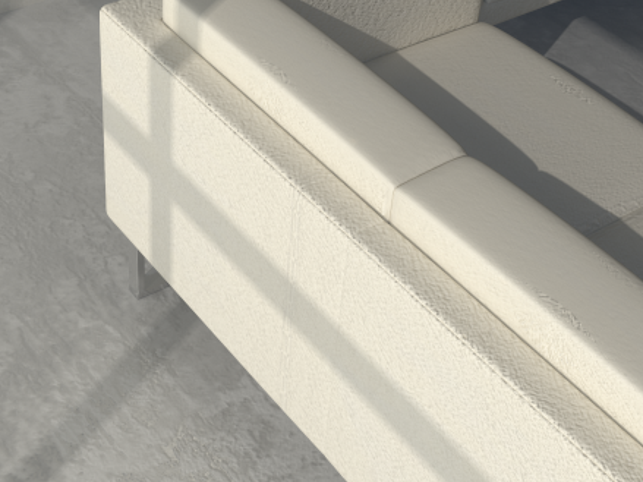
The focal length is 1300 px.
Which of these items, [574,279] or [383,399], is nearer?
[574,279]

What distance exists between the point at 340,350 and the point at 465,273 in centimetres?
27

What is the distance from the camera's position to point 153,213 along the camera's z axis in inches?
84.5

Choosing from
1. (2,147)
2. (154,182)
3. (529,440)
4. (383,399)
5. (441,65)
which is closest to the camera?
(529,440)

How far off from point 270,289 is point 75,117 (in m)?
1.06

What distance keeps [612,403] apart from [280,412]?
86 centimetres

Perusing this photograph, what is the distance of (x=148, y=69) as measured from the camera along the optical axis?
6.45 ft

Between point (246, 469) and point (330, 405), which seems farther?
point (246, 469)

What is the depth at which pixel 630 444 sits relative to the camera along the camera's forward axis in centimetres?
144

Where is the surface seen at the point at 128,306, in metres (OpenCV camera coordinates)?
(-0.35, 0.12, 2.37)

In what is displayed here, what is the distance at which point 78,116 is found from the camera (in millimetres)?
2795

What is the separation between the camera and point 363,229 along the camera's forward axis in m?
1.68

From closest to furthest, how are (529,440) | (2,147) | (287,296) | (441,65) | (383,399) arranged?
(529,440) → (383,399) → (287,296) → (441,65) → (2,147)

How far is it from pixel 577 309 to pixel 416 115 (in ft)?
1.30

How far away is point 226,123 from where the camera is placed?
6.02 feet

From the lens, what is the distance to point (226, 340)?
2.09m

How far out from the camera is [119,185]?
2.22m

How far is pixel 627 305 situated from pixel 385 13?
3.25ft

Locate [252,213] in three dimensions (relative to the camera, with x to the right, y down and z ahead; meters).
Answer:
(-0.10, -0.04, 1.86)

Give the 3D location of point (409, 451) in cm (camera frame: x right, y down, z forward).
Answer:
(12, 28, 173)

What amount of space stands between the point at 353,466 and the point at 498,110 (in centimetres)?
72

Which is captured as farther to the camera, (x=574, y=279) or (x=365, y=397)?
(x=365, y=397)

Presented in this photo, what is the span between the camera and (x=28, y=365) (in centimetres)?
225
